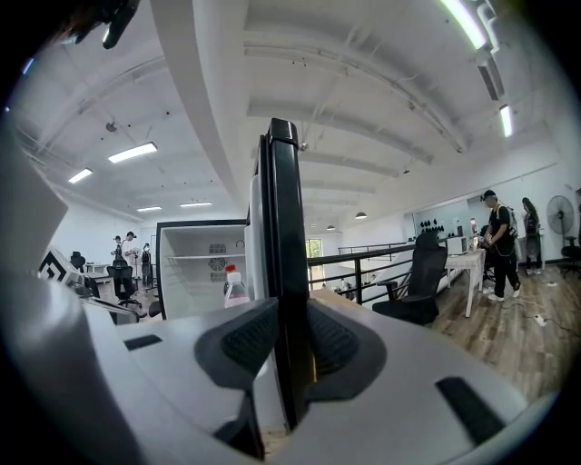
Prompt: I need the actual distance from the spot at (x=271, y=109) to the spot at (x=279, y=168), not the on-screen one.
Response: 9.9 feet

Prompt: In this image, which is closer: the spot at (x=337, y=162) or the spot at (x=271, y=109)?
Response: The spot at (x=271, y=109)

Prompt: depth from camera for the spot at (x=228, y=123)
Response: 4.1 feet

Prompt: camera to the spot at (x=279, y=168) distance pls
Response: 0.4 feet

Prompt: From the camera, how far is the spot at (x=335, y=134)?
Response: 9.2 feet

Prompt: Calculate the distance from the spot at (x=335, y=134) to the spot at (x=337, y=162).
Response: 3.9 feet

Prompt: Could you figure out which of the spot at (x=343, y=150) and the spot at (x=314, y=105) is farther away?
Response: The spot at (x=343, y=150)

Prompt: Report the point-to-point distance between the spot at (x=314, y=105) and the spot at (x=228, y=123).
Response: 6.0 feet

